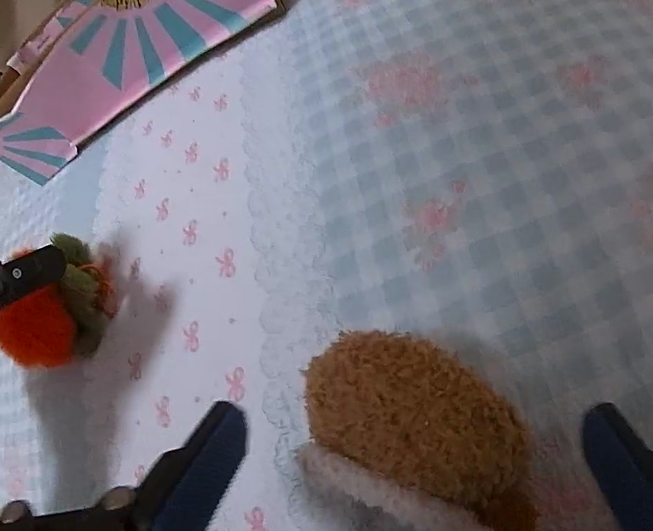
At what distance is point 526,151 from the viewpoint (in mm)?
156

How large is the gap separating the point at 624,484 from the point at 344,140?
183mm

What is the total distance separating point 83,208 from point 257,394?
0.242 metres

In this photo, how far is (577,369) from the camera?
0.382ft

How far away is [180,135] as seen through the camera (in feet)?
0.898

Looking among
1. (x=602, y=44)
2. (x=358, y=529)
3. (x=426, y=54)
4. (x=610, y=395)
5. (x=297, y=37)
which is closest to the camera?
(x=610, y=395)

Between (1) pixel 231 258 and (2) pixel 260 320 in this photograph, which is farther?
(1) pixel 231 258

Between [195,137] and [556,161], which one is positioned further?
[195,137]

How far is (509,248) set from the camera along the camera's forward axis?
0.144 m

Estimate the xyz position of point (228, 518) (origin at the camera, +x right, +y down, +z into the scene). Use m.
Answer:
(-0.046, 0.104, 0.154)

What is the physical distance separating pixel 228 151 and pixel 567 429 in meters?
0.220

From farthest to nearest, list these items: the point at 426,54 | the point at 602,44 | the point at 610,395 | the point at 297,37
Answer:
the point at 297,37 > the point at 426,54 > the point at 602,44 > the point at 610,395

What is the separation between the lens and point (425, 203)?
168mm

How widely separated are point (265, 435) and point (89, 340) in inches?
5.85

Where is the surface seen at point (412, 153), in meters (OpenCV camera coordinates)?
(0.037, -0.050, 0.181)

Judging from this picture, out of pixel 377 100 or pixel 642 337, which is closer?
pixel 642 337

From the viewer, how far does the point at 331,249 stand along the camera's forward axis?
0.181m

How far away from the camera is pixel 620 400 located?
10.5 centimetres

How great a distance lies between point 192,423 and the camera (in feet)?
0.593

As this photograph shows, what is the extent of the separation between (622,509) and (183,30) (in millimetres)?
361

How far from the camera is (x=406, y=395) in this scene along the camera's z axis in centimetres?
9.5

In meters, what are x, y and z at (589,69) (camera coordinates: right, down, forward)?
(0.118, -0.096, 0.157)

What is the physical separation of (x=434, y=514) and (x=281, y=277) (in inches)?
4.82
